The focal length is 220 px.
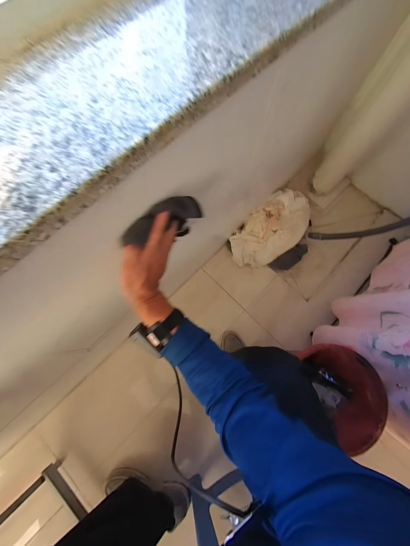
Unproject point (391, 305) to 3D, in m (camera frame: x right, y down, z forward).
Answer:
(0.488, 0.085, 0.586)

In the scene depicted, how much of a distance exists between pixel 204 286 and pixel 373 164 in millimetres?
1204

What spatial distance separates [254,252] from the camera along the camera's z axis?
2.950ft

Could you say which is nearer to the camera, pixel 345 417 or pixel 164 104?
pixel 164 104

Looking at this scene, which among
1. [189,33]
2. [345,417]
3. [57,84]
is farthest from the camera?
[345,417]

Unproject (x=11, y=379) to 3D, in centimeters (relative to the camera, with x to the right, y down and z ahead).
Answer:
(-53.3, 29.3, 61.6)

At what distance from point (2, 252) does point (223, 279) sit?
770 mm

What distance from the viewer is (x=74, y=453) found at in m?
0.755

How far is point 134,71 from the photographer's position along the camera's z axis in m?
0.227

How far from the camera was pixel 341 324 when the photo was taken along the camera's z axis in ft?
2.598

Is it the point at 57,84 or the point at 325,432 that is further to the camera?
the point at 325,432

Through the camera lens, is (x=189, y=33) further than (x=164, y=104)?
Yes

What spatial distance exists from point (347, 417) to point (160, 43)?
84.1cm

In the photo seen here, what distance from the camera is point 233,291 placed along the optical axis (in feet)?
2.984

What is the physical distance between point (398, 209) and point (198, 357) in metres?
1.393

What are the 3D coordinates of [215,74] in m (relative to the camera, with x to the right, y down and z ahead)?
(0.010, -0.204, 0.231)

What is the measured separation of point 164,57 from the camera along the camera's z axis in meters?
0.234

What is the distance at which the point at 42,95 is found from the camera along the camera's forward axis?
21.7cm

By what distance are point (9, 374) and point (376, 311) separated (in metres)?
1.046

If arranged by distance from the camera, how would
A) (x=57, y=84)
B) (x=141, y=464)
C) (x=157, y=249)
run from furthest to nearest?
1. (x=141, y=464)
2. (x=157, y=249)
3. (x=57, y=84)

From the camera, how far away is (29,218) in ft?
0.620

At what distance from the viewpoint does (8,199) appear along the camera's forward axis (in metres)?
0.192

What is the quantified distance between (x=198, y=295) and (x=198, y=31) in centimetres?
75.8
